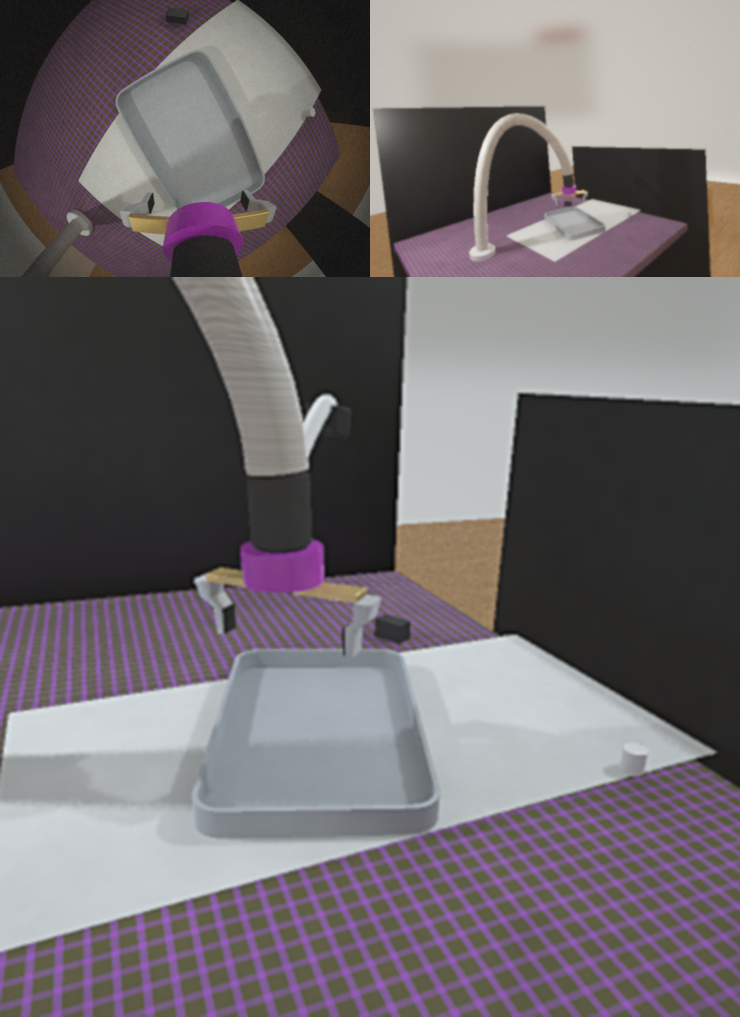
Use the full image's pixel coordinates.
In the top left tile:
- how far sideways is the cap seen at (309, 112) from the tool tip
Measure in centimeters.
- Right: 25.7 centimeters.
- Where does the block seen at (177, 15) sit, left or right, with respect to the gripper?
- Left.
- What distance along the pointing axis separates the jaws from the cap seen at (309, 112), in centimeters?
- 9.9 centimeters.
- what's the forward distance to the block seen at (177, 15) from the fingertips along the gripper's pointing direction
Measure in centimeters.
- 8.9 centimeters.
